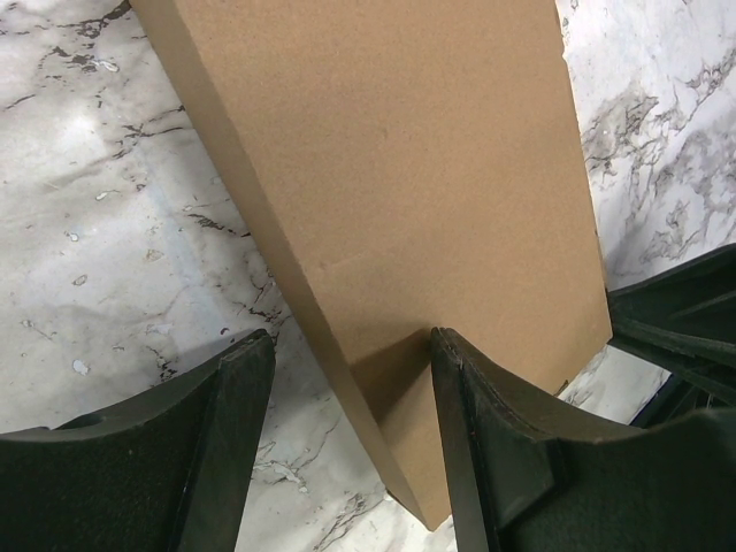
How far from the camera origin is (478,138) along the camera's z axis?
15.0cm

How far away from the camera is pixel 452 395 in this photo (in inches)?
4.50

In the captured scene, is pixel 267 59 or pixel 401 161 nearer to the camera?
pixel 267 59

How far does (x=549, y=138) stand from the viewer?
170 millimetres

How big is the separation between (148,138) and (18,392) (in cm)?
7.5

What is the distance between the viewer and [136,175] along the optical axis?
12.3 centimetres

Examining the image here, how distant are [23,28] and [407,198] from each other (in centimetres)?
10.4

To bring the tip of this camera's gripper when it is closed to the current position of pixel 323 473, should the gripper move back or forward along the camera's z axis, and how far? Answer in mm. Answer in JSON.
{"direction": "forward", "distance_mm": 24}

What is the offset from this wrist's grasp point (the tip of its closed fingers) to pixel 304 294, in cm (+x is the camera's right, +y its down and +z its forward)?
(-1.2, -1.5, -1.9)

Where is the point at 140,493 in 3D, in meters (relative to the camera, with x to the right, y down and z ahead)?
(-0.033, 0.030, 0.064)

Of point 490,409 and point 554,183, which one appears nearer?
point 490,409

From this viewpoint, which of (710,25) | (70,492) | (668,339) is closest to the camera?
(70,492)

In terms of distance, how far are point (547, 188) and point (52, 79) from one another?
161 millimetres

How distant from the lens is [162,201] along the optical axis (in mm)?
128

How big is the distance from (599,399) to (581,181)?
0.551ft

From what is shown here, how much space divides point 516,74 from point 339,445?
0.498 ft

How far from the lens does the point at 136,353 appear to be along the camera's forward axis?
5.11 inches

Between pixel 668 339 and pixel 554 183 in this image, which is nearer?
pixel 554 183

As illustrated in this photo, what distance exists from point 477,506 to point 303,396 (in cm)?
8.8

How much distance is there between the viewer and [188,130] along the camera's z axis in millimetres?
129

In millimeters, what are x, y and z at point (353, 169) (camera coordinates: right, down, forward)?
(-5, -31, 125)

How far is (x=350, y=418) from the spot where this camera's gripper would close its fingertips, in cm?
3.9

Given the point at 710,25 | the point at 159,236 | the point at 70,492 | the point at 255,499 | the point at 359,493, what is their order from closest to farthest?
the point at 70,492, the point at 159,236, the point at 255,499, the point at 359,493, the point at 710,25

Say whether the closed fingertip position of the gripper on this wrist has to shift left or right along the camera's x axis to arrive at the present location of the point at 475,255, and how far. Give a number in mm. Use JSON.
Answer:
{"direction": "right", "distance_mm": 43}

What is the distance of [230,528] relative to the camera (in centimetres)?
10.4

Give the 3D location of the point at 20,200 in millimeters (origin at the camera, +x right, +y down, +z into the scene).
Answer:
(-87, -20, 110)

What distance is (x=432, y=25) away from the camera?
13.3 cm
